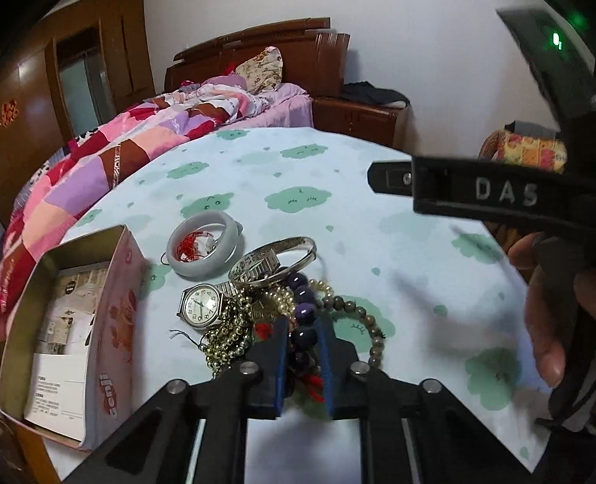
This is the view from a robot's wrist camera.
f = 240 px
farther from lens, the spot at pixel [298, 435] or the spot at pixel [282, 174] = the spot at pixel [282, 174]
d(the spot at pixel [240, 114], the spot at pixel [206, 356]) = 1.172 m
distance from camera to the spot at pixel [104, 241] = 0.189 m
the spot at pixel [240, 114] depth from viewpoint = 1.037 m
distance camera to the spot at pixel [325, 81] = 1.278 m
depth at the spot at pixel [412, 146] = 1.493 m
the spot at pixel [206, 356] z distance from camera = 0.135 m
